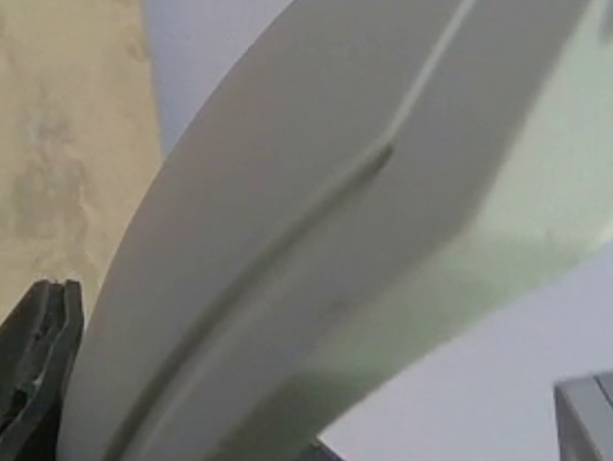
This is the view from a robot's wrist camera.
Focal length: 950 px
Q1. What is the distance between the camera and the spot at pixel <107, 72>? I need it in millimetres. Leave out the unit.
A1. 637

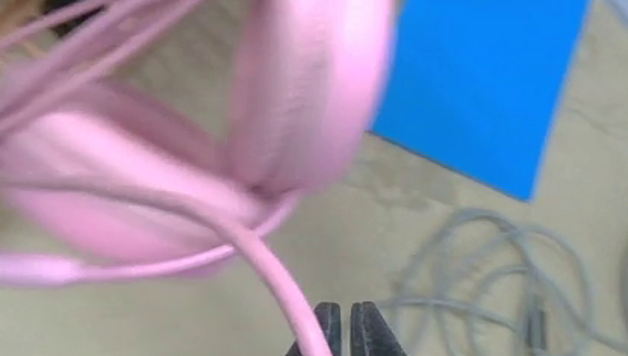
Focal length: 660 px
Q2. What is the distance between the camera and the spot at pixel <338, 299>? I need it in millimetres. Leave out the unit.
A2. 480

